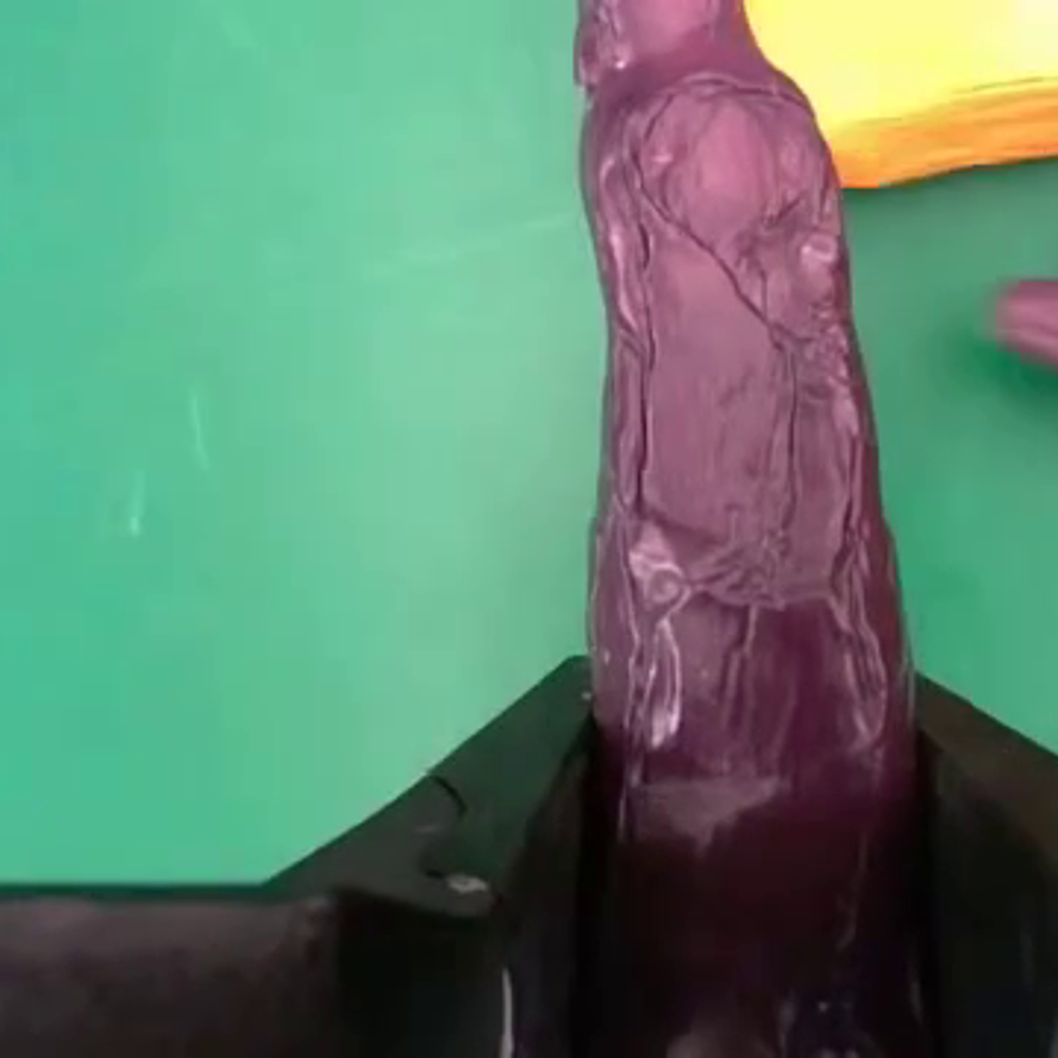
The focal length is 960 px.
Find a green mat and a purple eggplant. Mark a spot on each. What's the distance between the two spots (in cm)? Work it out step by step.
Green mat: at (145, 383), depth: about 19.4 cm
Purple eggplant: at (739, 442), depth: about 8.2 cm
Gap in the image plane: about 11.4 cm
Depth gap = 19.4 - 8.2 = 11.2 cm
Distance = sqrt(gap in the image plane^2 + depth gap^2) = sqrt(11.4^2 + 11.2^2) = 16.0 cm
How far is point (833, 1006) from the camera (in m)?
0.077
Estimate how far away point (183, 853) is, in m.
0.199
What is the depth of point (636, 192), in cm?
8.7
